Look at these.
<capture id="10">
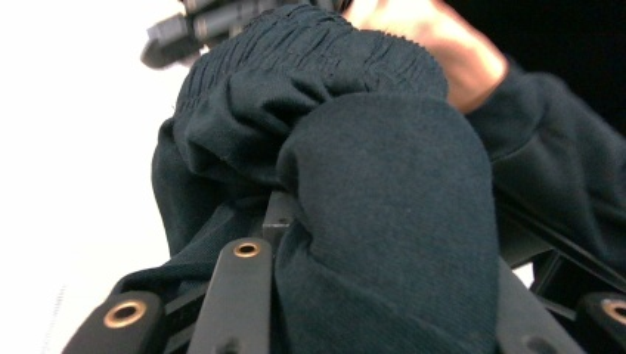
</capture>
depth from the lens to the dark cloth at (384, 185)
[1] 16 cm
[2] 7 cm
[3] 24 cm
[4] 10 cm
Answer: 2
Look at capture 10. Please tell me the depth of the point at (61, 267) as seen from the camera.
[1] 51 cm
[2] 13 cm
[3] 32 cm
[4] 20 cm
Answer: 4
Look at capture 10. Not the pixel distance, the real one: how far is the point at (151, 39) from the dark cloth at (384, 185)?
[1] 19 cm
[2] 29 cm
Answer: 1
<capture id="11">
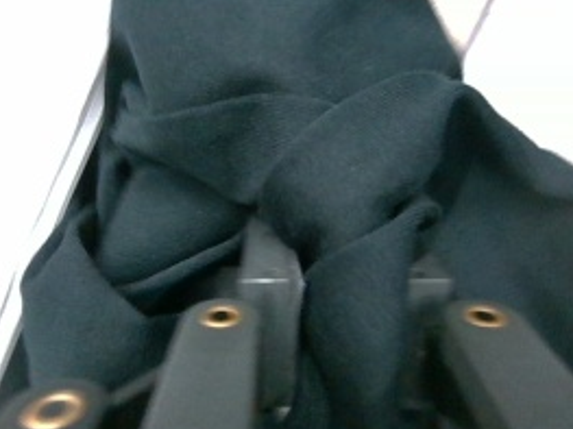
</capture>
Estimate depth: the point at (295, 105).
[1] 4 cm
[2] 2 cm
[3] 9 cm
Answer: 3
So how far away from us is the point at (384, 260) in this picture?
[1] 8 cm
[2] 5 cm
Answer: 1
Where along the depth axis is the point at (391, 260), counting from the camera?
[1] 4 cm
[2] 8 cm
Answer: 2
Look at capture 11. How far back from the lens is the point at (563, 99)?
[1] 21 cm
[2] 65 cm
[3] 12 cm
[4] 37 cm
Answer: 1
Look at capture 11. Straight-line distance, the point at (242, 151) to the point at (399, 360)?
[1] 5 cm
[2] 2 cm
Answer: 1
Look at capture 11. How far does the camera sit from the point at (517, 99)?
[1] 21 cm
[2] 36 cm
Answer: 1
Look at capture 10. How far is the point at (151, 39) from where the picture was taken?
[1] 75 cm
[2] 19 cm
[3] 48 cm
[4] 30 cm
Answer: 2
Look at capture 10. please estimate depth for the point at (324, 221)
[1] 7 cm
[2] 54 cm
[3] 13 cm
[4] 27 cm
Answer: 1
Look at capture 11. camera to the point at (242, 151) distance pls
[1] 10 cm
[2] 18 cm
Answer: 1
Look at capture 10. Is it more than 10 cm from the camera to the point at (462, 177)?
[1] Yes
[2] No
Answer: 2
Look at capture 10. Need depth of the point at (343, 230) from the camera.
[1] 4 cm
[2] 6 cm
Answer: 2
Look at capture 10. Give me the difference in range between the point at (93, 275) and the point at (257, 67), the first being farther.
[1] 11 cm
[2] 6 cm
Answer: 1
